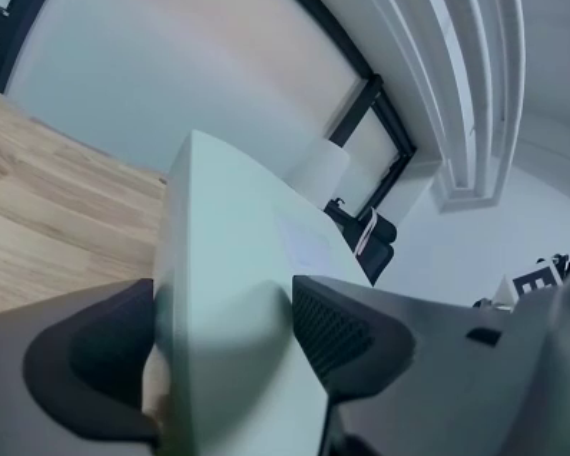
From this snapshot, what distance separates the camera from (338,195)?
5.261ft

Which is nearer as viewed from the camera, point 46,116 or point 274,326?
point 274,326

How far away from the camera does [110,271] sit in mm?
241

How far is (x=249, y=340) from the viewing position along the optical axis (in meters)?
0.09

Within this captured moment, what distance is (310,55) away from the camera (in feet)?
2.92

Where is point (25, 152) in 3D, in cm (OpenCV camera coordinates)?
(-47.1, -11.0, 20.0)

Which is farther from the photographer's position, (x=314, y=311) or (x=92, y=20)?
(x=92, y=20)

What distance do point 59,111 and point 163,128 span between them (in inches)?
18.52

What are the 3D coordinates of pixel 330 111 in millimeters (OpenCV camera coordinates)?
(288, -655, 1153)

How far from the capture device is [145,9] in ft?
1.40

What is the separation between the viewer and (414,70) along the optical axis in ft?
2.97

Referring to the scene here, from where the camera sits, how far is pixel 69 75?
41.8cm

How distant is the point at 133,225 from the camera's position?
33.7cm

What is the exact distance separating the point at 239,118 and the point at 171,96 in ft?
1.11

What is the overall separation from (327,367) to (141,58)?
1001 millimetres

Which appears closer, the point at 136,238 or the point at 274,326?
the point at 274,326

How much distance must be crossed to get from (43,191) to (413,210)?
203.0cm

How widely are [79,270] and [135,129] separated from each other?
77.7 cm

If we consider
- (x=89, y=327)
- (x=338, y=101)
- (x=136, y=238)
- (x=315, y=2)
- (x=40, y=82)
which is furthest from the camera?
(x=338, y=101)

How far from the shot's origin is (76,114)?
52.1 cm

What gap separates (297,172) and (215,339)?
1.839 ft

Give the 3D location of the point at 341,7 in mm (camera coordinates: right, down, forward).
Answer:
(337, -969, 700)

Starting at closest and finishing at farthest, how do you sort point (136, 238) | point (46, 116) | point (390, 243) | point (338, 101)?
point (136, 238) < point (46, 116) < point (338, 101) < point (390, 243)
